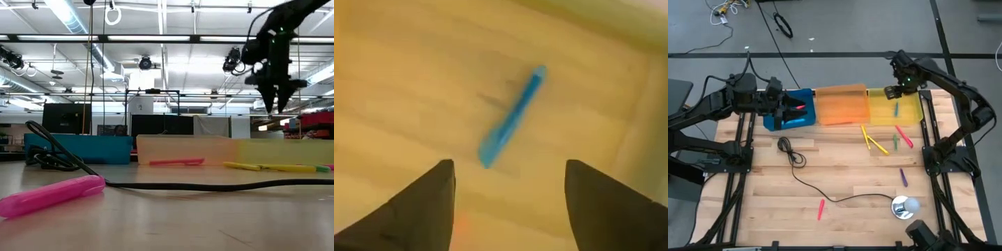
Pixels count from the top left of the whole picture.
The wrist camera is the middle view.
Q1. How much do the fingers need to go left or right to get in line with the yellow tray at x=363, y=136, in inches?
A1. left: 4.0in

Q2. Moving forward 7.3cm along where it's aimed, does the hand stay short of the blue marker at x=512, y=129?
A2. yes

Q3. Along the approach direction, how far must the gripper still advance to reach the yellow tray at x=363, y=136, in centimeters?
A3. approximately 13.9cm

